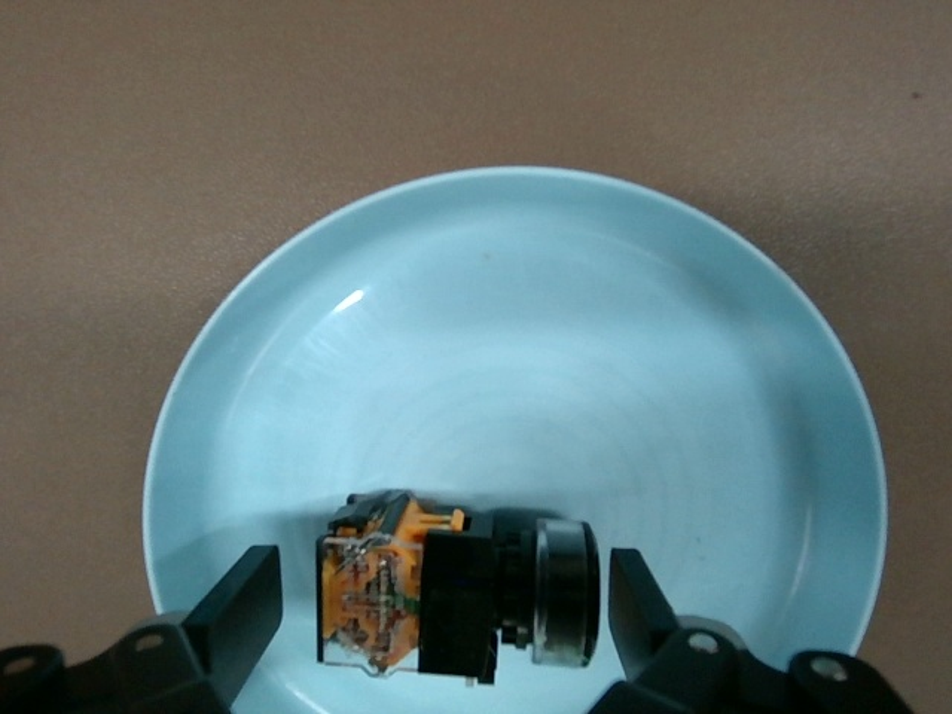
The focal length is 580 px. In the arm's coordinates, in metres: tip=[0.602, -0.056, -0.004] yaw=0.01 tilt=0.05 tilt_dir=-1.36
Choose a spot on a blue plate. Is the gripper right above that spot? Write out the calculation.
Blue plate: at (521, 298)
Spot straight below the gripper: (444, 581)
Error right in the image ≈ 0.022 m
Error up in the image ≈ 0.080 m
Image right, in the arm's axes = (cos(yaw), sin(yaw)) = (cos(0.01), sin(0.01)) = (1.000, 0.010)
Image up, in the arm's axes = (-sin(yaw), cos(yaw)) = (-0.010, 1.000)
Move = error right × image right + error up × image up = 0.022 × (1.000, 0.010) + 0.080 × (-0.010, 1.000) = (0.021, 0.080) m
Target = tip + move = (0.602, -0.056) + (0.021, 0.080) = (0.623, 0.024) m
Length of the move = √(0.021² + 0.080²) = 0.083 m
Lined up (within 0.02 m)? 0.083 ≥ 0.02, so no
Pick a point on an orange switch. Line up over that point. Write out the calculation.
Orange switch: at (446, 595)
Spot straight below the gripper: (444, 581)
Error right in the image ≈ 0.002 m
Error up in the image ≈ 0.012 m (measured in the arm's xy plane; from this camera angle, the point appears below the landing spot)
Image right, in the arm's axes = (cos(yaw), sin(yaw)) = (cos(0.01), sin(0.01)) = (1.000, 0.010)
Image up, in the arm's axes = (-sin(yaw), cos(yaw)) = (-0.010, 1.000)
Move = error right × image right + error up × image up = 0.002 × (1.000, 0.010) + 0.012 × (-0.010, 1.000) = (0.002, 0.012) m
Target = tip + move = (0.602, -0.056) + (0.002, 0.012) = (0.604, -0.044) m
Length of the move = √(0.002² + 0.012²) = 0.012 m
Lined up before the move (within 0.02 m)? 0.012 < 0.02, so yes
